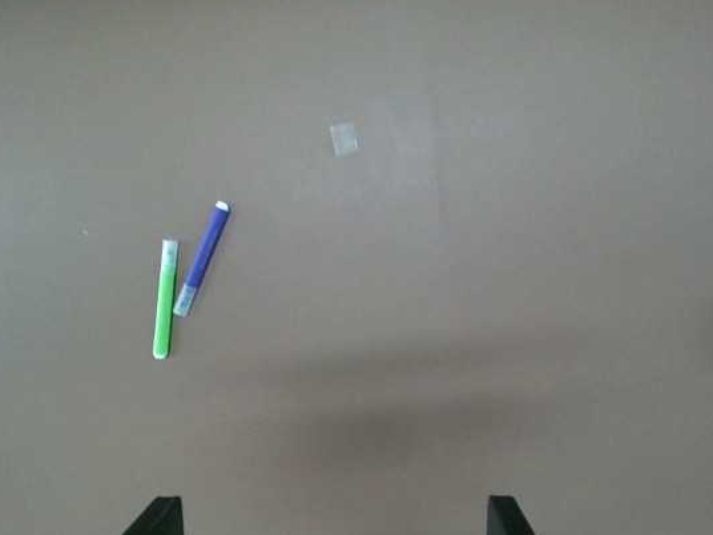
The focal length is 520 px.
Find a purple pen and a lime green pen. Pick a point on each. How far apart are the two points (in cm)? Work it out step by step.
Purple pen: pixel (202, 258), depth ≈ 54.1 cm
Lime green pen: pixel (166, 298), depth ≈ 54.9 cm
Difference in the image plane ≈ 5.9 cm
Depth difference = 54.9 - 54.1 = 0.8 cm
Straight-line distance = sqrt(difference in the image plane^2 + depth difference^2) = sqrt(5.9^2 + 0.8^2) = 6.0 cm
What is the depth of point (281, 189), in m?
0.529
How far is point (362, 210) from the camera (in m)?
0.527
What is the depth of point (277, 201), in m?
0.531
